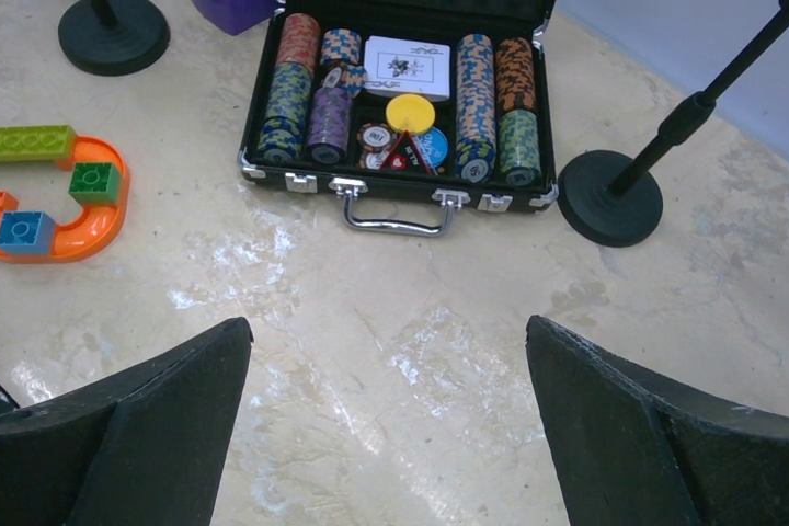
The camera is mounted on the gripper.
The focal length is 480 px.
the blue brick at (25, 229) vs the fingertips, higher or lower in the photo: Higher
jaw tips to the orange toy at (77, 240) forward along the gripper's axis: 9 in
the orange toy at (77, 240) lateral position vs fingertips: 11 in left
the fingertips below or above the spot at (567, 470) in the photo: Above
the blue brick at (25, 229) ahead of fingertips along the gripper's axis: 8 in
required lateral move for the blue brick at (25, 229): Left
